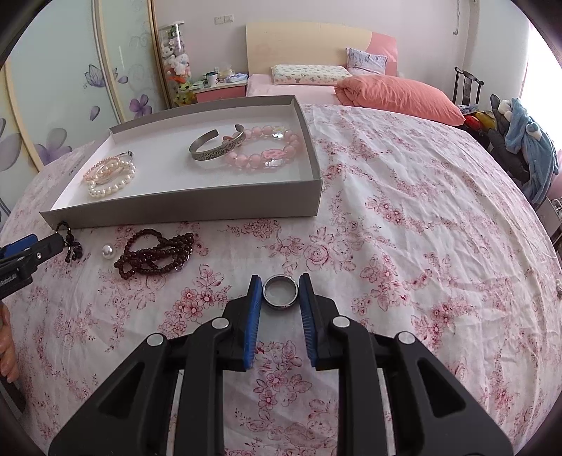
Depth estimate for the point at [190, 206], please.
I'd say 14.6 centimetres.
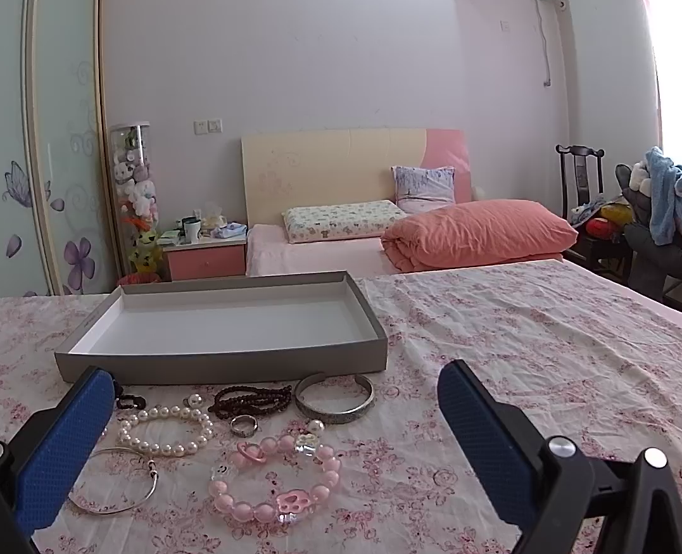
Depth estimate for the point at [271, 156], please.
I'd say 224.2 centimetres.
